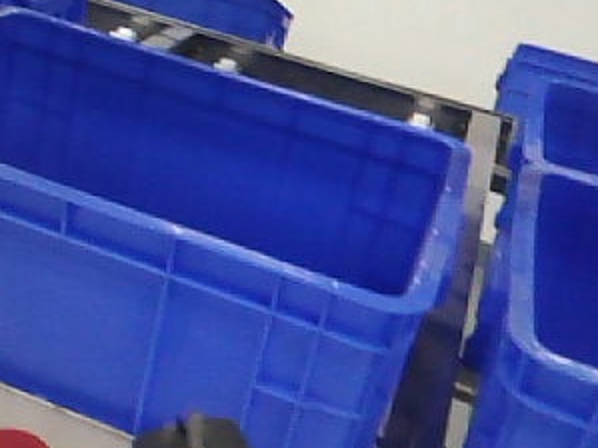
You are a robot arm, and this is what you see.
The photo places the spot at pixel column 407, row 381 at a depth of 754 mm.
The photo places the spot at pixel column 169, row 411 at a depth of 605 mm.
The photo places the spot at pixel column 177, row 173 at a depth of 874 mm.
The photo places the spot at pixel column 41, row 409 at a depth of 614 mm.
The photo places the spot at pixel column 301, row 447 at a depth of 592 mm.
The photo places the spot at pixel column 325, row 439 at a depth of 586 mm.
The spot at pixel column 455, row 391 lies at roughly 759 mm from the camera.
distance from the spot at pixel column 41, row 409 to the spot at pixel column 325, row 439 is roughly 182 mm
